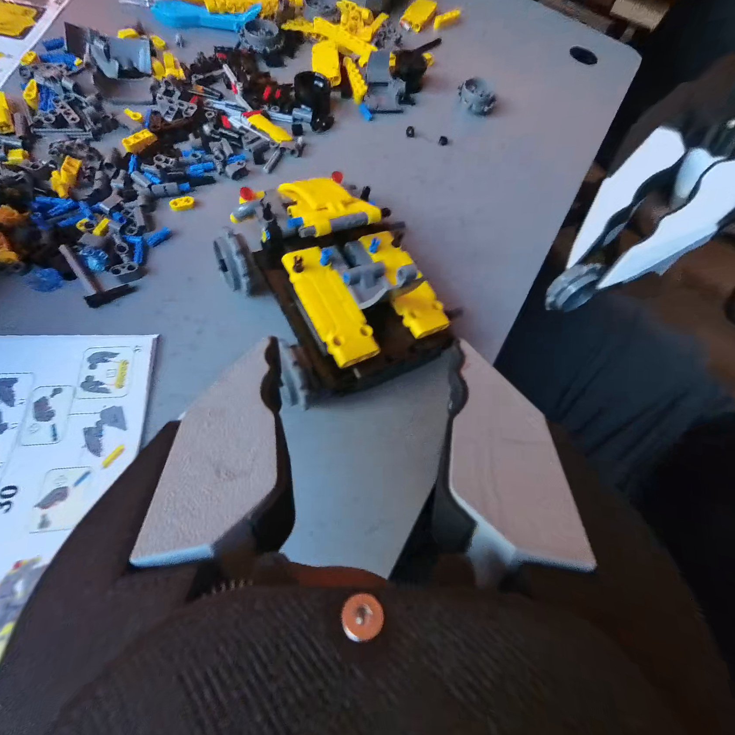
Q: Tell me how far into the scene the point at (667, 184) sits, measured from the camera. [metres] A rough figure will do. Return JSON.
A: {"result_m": 0.25}
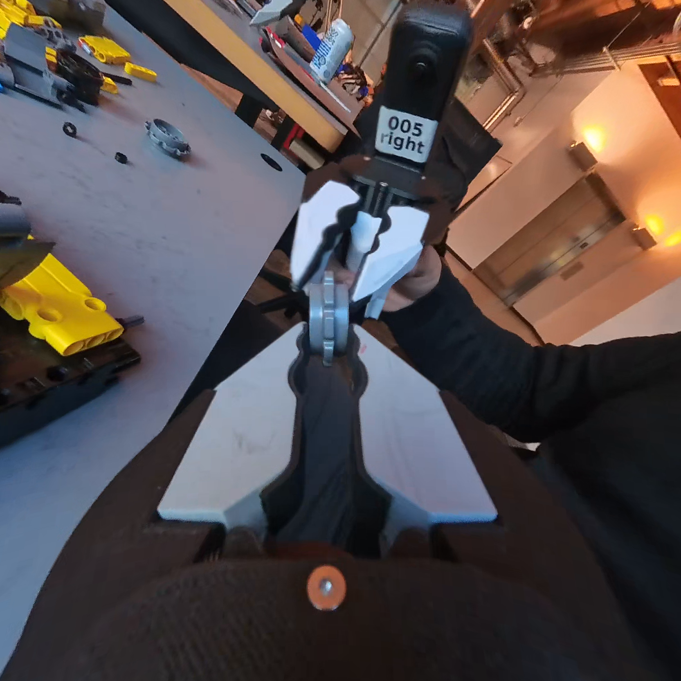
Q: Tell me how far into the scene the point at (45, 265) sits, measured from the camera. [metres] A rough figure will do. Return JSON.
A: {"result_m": 0.12}
